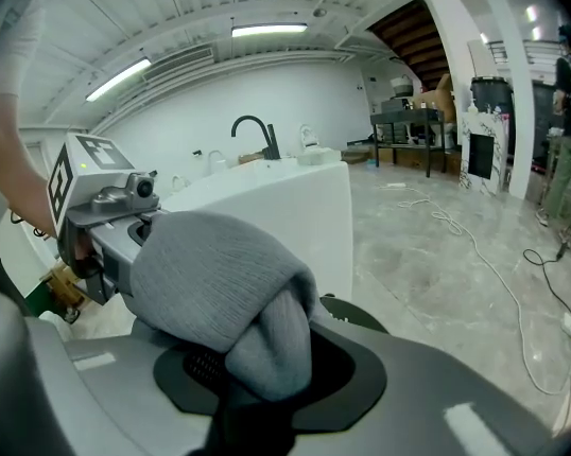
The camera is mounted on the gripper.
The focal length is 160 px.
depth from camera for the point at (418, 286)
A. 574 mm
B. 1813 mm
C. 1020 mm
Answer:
A. 574 mm
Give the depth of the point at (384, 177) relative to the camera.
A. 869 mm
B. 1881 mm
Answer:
B. 1881 mm
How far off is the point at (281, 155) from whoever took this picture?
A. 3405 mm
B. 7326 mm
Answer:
A. 3405 mm
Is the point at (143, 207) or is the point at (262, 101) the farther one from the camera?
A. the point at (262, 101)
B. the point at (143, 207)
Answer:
A. the point at (262, 101)
